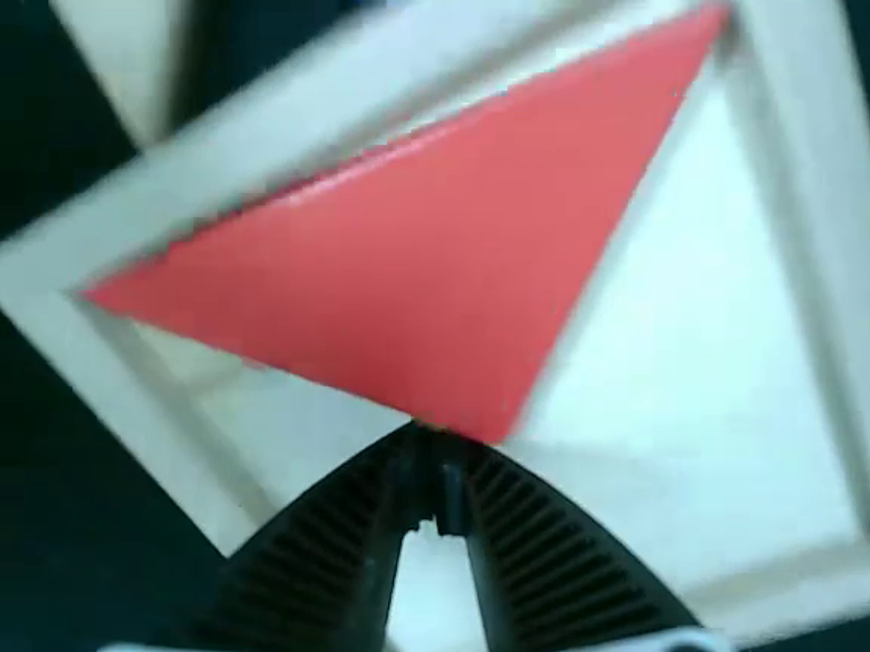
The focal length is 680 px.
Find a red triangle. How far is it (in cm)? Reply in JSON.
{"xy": [437, 270], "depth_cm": 11.7}
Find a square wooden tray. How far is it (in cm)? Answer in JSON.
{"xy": [822, 180], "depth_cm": 10.7}
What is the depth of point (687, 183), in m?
0.110
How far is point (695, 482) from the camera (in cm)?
13.8
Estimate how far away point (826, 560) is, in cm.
14.1
